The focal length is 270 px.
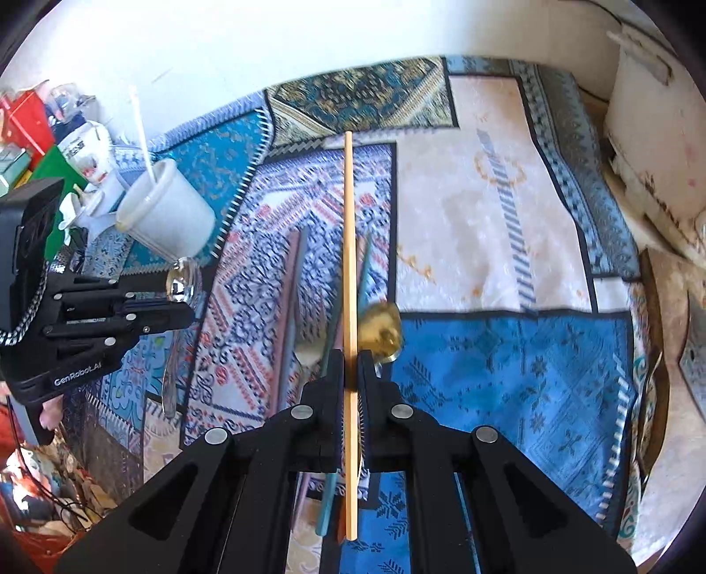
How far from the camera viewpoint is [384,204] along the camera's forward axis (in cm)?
23.4

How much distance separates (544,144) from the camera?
0.716ft

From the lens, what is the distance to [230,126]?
336mm

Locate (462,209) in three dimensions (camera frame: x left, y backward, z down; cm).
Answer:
(-10.1, -21.1, -7.2)

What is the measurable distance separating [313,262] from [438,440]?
0.603 feet

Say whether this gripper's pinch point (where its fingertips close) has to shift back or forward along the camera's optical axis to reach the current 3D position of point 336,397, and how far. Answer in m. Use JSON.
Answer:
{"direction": "back", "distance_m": 0.043}

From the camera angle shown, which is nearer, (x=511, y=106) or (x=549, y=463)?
(x=549, y=463)

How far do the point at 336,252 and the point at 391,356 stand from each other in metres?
0.098

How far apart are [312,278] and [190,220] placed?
15.5 centimetres

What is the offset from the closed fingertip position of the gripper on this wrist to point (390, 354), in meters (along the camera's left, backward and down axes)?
(-0.029, -0.049, 0.006)

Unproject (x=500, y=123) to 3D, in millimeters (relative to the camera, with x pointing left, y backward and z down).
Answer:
(-184, -239, -200)

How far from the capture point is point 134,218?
0.631 feet

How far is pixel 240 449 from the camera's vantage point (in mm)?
65

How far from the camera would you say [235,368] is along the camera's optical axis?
20.5 cm

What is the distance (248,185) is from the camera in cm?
30.1

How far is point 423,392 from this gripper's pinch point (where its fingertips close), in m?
0.067

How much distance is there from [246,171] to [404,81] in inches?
9.22

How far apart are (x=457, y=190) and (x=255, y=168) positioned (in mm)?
246

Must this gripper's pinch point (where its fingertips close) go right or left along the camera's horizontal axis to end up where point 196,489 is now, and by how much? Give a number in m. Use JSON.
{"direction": "left", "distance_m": 0.036}

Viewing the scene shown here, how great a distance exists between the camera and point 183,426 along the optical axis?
0.639ft

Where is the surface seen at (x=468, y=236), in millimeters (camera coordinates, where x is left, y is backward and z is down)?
(-99, -200, -45)

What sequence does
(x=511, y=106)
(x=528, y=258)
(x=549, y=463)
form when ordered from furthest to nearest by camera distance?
(x=511, y=106) → (x=528, y=258) → (x=549, y=463)

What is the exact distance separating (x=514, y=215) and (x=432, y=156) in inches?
4.09

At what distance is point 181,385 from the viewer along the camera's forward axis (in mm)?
212

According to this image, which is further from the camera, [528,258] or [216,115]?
[216,115]

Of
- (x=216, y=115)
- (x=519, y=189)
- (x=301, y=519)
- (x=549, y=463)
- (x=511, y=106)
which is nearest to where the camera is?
(x=549, y=463)
